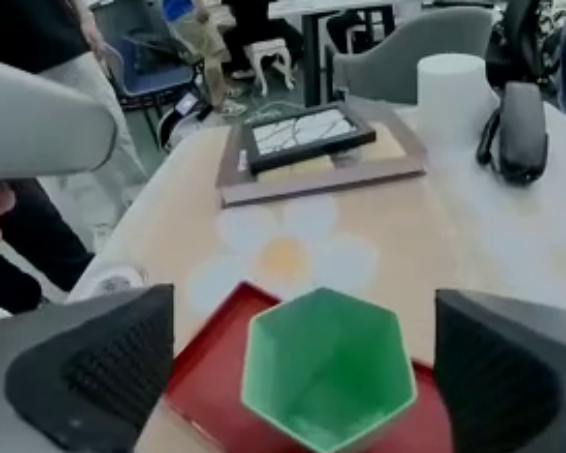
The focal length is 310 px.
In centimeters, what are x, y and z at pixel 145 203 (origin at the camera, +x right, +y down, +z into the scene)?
(-17.1, -2.3, 37.9)

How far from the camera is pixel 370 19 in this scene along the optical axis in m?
1.297

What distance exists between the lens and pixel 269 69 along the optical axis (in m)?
2.176

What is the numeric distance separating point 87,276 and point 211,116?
3.620ft

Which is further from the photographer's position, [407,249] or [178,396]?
[407,249]

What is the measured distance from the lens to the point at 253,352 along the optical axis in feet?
0.435

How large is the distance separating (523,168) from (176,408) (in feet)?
1.171

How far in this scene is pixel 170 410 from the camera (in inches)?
8.03

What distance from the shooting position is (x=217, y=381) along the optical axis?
0.214 metres

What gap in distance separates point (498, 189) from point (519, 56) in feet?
3.783

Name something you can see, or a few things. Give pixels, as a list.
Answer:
- cup (327, 373)

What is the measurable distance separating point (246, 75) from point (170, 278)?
2.512m

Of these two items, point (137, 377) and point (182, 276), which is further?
point (182, 276)

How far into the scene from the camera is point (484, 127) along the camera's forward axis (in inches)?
13.63

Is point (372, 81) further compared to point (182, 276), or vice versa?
point (372, 81)

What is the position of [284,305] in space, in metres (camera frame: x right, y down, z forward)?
(0.000, 0.035, 0.142)

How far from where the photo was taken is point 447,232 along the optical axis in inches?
10.50

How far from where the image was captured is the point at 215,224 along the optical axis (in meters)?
0.334
